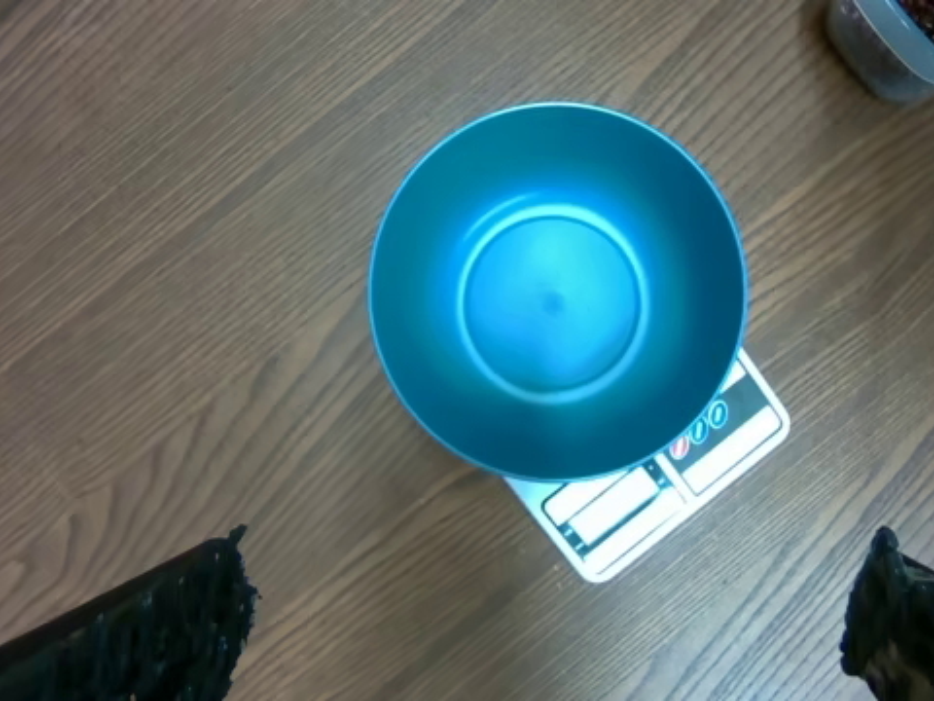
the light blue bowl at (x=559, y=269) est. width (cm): 17
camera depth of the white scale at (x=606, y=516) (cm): 36
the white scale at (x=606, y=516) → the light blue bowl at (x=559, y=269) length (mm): 142
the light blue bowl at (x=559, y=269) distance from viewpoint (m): 0.34
